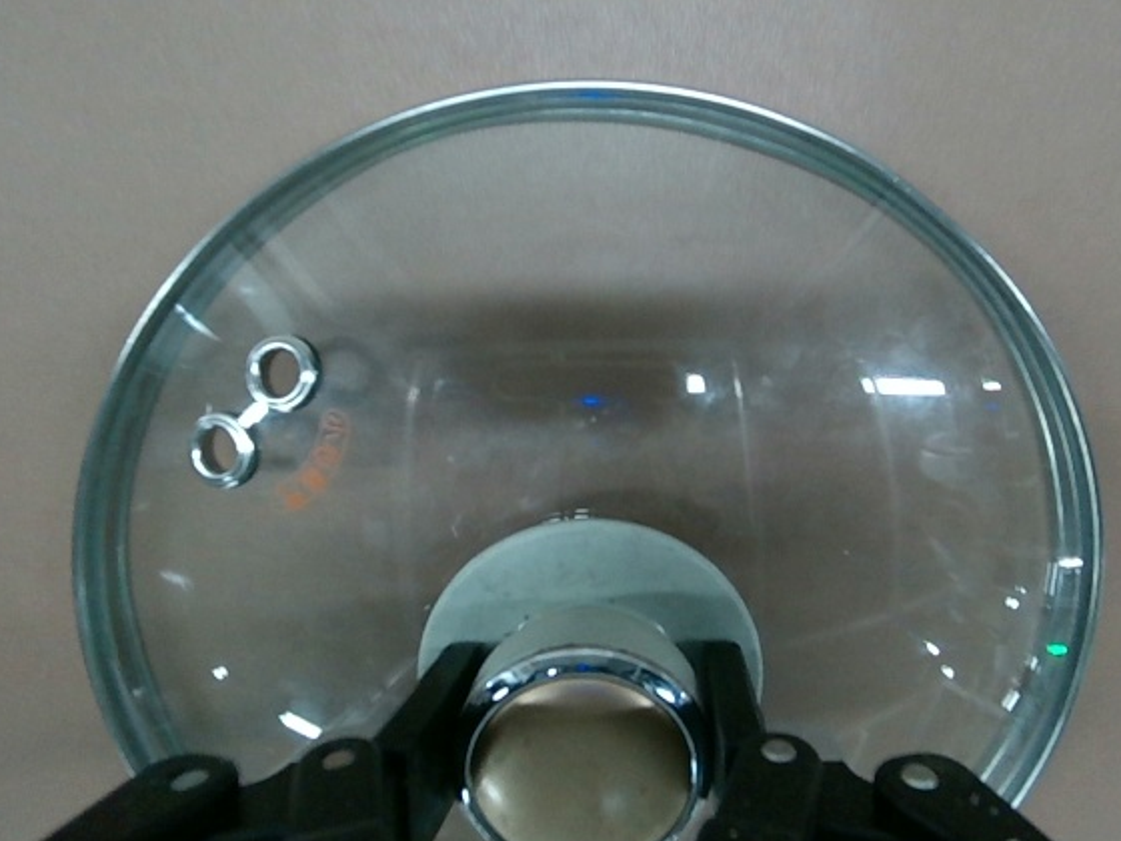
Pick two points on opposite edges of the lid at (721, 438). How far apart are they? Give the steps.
Real size ~ 23.1 cm
Endpoints: (97, 422), (1085, 448)
Apparent size = sqrt((1085 - 97)**2 + (448 - 422)**2) = 988 px
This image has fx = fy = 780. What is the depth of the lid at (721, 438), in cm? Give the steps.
Distance = focal length * real size / apparent size = 780 * 23.1 / 988 = 18.2 cm
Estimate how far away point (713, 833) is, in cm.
9.0
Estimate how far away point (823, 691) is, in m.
0.202
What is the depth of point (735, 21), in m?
0.167
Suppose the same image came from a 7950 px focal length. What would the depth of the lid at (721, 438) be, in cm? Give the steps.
Distance = focal length * real size / apparent size = 7950 * 23.1 / 988 = 185.9 cm
